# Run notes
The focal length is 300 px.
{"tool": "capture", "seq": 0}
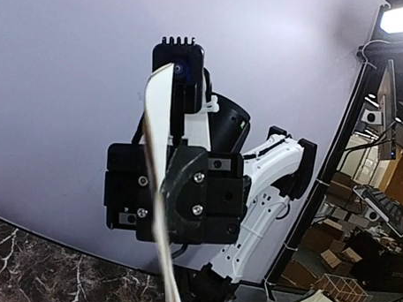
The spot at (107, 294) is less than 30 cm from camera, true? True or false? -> false
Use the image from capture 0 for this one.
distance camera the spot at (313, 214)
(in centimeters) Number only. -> 78.0
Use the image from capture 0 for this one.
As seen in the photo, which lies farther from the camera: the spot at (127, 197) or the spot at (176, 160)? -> spot at (127, 197)
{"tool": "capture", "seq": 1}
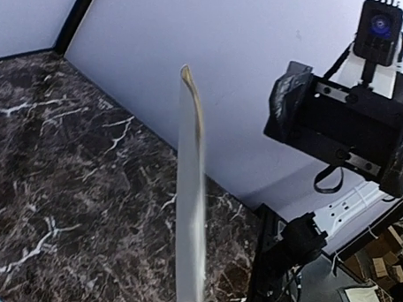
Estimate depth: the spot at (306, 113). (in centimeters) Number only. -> 23.5
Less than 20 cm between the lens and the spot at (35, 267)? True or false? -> false
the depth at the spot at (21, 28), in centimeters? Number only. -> 58.4
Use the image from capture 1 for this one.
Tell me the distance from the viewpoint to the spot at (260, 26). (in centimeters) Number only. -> 64.3
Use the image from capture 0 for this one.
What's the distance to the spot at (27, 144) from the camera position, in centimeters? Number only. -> 65.8
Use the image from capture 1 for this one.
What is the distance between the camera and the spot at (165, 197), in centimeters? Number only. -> 58.4
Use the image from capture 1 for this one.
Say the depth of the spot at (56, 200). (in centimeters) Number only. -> 41.9
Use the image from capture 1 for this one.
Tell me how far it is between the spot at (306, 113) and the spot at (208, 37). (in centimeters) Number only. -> 51.3
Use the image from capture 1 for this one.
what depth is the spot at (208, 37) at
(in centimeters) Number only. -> 68.5
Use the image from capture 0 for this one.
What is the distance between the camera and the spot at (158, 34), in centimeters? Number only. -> 64.4
